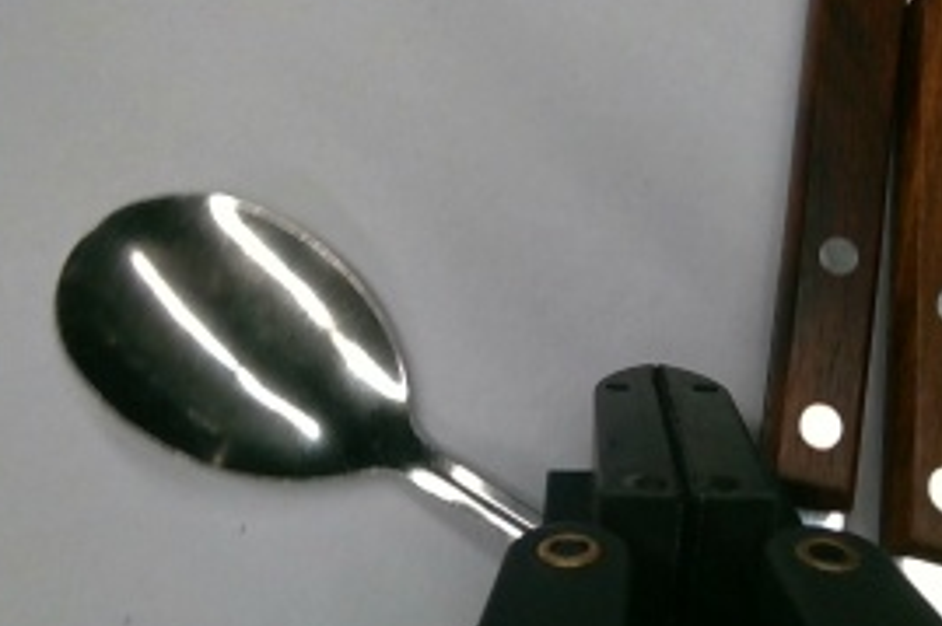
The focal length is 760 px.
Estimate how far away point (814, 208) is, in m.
0.115
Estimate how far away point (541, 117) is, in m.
0.124
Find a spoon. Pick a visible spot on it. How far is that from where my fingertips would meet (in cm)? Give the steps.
Where the fingertips would meet: pixel (637, 415), depth ≈ 11.2 cm
Spoon: pixel (225, 326), depth ≈ 10.8 cm
Ahead = object depth - fingertip depth = 10.8 - 11.2 = -0.4 cm
Right of the fingertips ≈ -5.9 cm
Down from the fingertips ≈ -1.3 cm
Distance = √(ahead² + right² + down²) = √((-0.4)² + (-5.9)² + (-1.3)²) = 6.1 cm
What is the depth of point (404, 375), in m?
0.111
